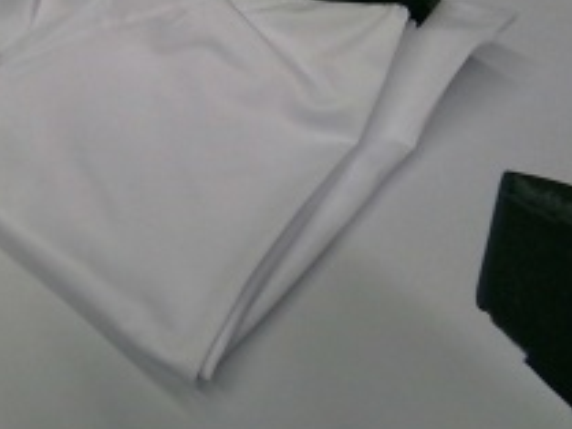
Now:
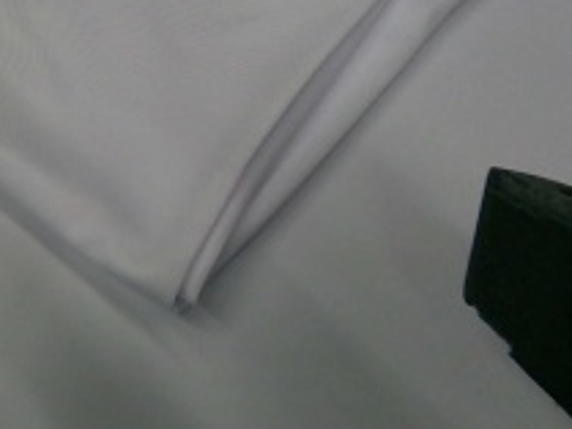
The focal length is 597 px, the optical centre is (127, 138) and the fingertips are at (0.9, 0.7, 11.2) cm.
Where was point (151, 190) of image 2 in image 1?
[179, 297]
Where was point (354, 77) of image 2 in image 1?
[321, 220]
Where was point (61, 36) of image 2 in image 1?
[110, 176]
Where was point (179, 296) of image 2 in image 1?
[198, 375]
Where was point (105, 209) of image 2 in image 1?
[147, 310]
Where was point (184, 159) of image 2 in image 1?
[203, 275]
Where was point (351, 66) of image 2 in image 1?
[319, 212]
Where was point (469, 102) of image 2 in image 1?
[405, 240]
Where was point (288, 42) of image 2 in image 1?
[276, 190]
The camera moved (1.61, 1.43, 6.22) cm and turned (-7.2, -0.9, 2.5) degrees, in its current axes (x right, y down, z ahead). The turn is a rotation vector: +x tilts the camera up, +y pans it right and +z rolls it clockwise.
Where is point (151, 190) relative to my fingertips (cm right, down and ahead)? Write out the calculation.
Same point in image 1: (179, 297)
Lens distortion: small
With the camera's turn undone = (179, 297) rotated by (7.2, 0.9, -2.5) degrees = (192, 217)
Parallax in x = 192 − 151 = 41 px
Pixels from centre = 192 − 127 = 65 px
Depth = (focal length × move right − pixels from centre × move ahead) ÷ parallax = (597 × 1.61 − 65 × 6.22) ÷ 41 = (961.17 − 404.3) ÷ 41 = 556.87 ÷ 41 = 13.6 cm
Right of the camera = (x − centre x) × depth ÷ focal length = (151 − 127) × 13.6 ÷ 597 = 0.5 cm
Down from the camera = (y − centre y) × depth ÷ focal length = (190 − 138) × 13.6 ÷ 597 = 1.2 cm
From the fingertips = (right, down, depth) − fingertips = (0.5, 1.2, 13.6) − (0.9, 0.7, 11.2) = (-0.4, 0.5, 2.4) cm
Would the fingertips close on that exact spot? no
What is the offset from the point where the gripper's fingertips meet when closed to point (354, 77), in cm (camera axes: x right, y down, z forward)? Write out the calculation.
Same point in image 1: (321, 220)
Lens distortion: small
With the camera's turn undone = (321, 220) rotated by (7.2, 0.9, -2.5) degrees = (332, 136)
Parallax in y = 136 − 77 = 59 px
Pixels from centre = 136 − 138 = -2 px
Depth = (focal length × move down − pixels from centre × move ahead) ÷ parallax = (597 × 1.43 − (-2) × 6.22) ÷ 59 = (853.71 − (-12.44)) ÷ 59 = 866.15 ÷ 59 = 14.7 cm
Right of the camera = (x − centre x) × depth ÷ focal length = (354 − 127) × 14.7 ÷ 597 = 5.6 cm
Down from the camera = (y − centre y) × depth ÷ focal length = (77 − 138) × 14.7 ÷ 597 = -1.5 cm
From the fingertips = (right, down, depth) − fingertips = (5.6, -1.5, 14.7) − (0.9, 0.7, 11.2) = (4.7, -2.2, 3.5) cm
Would the fingertips close on that exact spot? no
